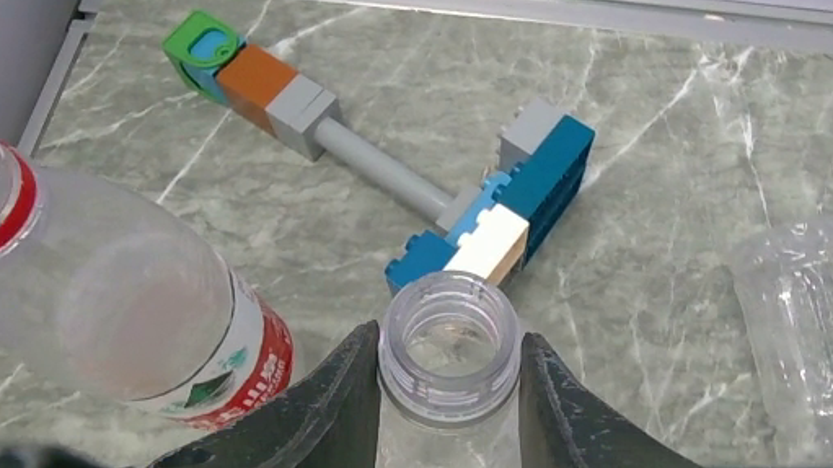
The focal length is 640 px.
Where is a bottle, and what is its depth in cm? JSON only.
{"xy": [87, 281], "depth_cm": 17.0}
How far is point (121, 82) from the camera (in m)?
0.415
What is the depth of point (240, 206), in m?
0.382
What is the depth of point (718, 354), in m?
0.353
